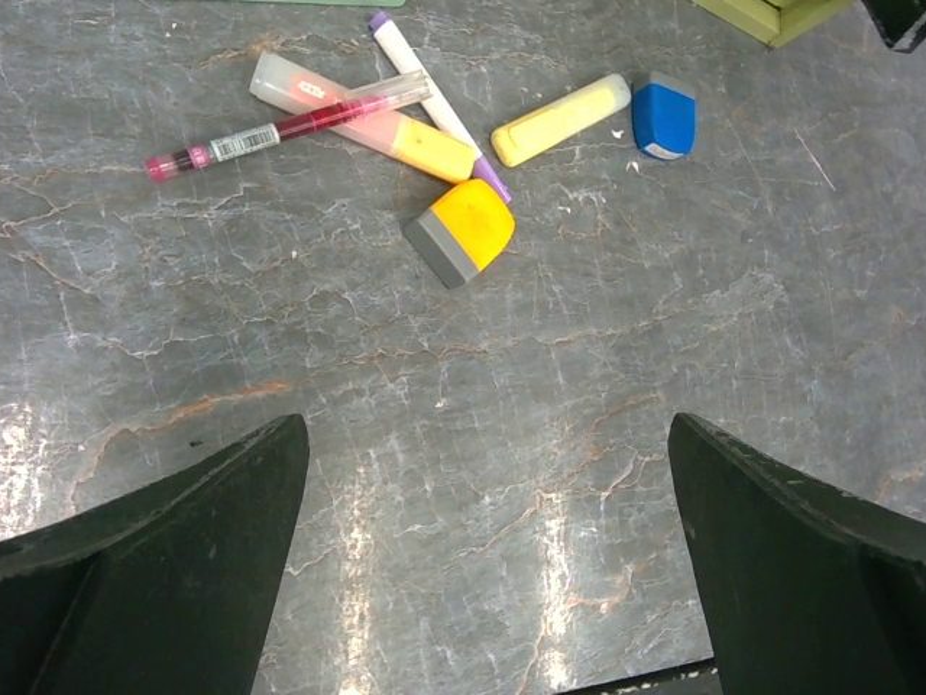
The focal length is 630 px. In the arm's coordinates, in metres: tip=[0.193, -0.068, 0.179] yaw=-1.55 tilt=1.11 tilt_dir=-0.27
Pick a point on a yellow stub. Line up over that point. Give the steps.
Yellow stub: pixel (470, 210)
Going straight down, the gripper lands at: (310, 438)
Offset right in the image ≈ 0.075 m
Offset up in the image ≈ 0.120 m
Image right, in the arm's axes = (cos(yaw), sin(yaw)) = (cos(-1.55), sin(-1.55)) = (0.021, -1.000)
Image up, in the arm's axes = (-sin(yaw), cos(yaw)) = (1.000, 0.021)
Move = offset right × image right + offset up × image up = 0.075 × (0.021, -1.000) + 0.120 × (1.000, 0.021) = (0.122, -0.072) m
Target = tip + move = (0.193, -0.068) + (0.122, -0.072) = (0.315, -0.140) m
Distance to move = √(0.122² + (-0.072)²) = 0.142 m
Already lined up (within 0.02 m)? 0.142 ≥ 0.02, so no
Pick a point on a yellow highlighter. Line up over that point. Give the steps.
Yellow highlighter: pixel (523, 138)
Going straight down, the gripper lands at: (310, 438)
Offset right in the image ≈ 0.111 m
Offset up in the image ≈ 0.173 m
Image right, in the arm's axes = (cos(yaw), sin(yaw)) = (cos(-1.55), sin(-1.55)) = (0.021, -1.000)
Image up, in the arm's axes = (-sin(yaw), cos(yaw)) = (1.000, 0.021)
Move = offset right × image right + offset up × image up = 0.111 × (0.021, -1.000) + 0.173 × (1.000, 0.021) = (0.175, -0.107) m
Target = tip + move = (0.193, -0.068) + (0.175, -0.107) = (0.368, -0.175) m
Distance to move = √(0.175² + (-0.107)²) = 0.205 m
Already lined up (within 0.02 m)? 0.205 ≥ 0.02, so no
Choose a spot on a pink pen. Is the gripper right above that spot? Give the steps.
Pink pen: pixel (402, 90)
Going straight down, the gripper lands at: (310, 438)
Offset right in the image ≈ 0.032 m
Offset up in the image ≈ 0.173 m
Image right, in the arm's axes = (cos(yaw), sin(yaw)) = (cos(-1.55), sin(-1.55)) = (0.021, -1.000)
Image up, in the arm's axes = (-sin(yaw), cos(yaw)) = (1.000, 0.021)
Move = offset right × image right + offset up × image up = 0.032 × (0.021, -1.000) + 0.173 × (1.000, 0.021) = (0.174, -0.028) m
Target = tip + move = (0.193, -0.068) + (0.174, -0.028) = (0.367, -0.096) m
Distance to move = √(0.174² + (-0.028)²) = 0.176 m
Lined up (within 0.02 m)? 0.176 ≥ 0.02, so no
